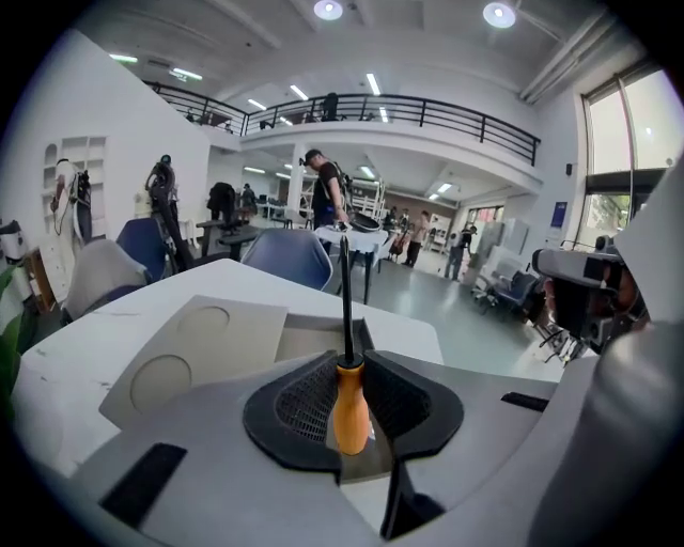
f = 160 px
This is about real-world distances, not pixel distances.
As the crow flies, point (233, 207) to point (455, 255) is 16.7 feet.
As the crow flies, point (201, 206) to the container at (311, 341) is 11.4 feet.
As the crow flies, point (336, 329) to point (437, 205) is 18.8 feet.
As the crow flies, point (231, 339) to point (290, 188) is 13.2 feet.
